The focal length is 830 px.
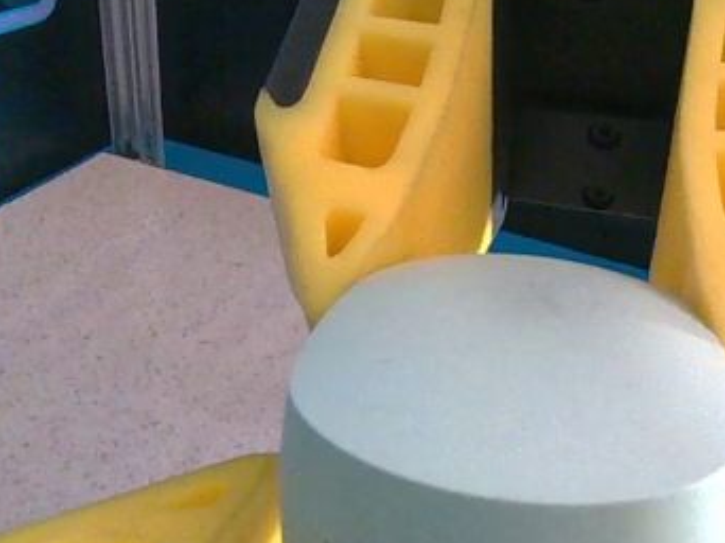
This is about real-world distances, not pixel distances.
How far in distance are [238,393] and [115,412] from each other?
7.6 cm

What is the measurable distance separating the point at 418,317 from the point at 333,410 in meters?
0.016

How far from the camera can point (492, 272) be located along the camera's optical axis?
0.283 ft

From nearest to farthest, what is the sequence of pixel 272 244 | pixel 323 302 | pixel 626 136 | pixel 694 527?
pixel 694 527 < pixel 323 302 < pixel 626 136 < pixel 272 244

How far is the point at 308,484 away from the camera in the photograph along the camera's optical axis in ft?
0.215

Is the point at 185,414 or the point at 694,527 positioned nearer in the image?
the point at 694,527

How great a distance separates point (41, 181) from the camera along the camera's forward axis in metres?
0.838

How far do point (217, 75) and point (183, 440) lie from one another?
0.435 metres

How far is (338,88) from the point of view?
10.7 centimetres

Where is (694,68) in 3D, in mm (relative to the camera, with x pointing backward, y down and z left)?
(-98, -25, -42)

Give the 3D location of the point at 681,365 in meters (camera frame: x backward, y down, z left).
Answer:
(-0.071, 0.009, -0.028)

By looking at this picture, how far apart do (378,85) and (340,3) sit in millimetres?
16

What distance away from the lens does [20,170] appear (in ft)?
2.663

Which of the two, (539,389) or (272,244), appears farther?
(272,244)

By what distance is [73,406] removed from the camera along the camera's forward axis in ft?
1.863

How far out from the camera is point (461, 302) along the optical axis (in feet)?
0.263

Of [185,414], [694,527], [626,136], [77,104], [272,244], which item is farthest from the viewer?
[77,104]

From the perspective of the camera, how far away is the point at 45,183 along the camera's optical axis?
810 millimetres

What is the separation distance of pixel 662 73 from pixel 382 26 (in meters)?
0.060

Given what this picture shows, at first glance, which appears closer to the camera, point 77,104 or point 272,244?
point 272,244

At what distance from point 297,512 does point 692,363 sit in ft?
0.118

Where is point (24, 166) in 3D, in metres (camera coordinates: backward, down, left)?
(-0.815, -0.100, 0.312)

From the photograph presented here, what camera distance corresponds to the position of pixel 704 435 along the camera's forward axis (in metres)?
0.063
